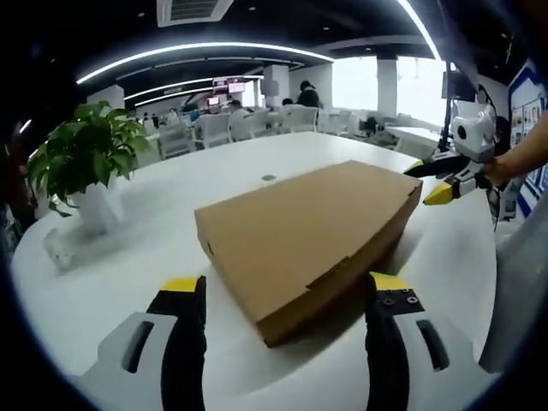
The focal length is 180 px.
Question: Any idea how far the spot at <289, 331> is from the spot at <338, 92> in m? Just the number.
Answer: 6.14

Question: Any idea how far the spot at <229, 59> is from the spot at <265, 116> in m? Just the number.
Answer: 3.38

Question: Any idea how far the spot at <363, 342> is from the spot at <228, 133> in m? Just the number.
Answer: 2.79

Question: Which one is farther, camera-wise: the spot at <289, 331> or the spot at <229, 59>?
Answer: spot at <229, 59>

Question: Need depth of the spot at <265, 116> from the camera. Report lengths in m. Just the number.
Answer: 3.00

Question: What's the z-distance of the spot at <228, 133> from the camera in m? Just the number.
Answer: 2.51

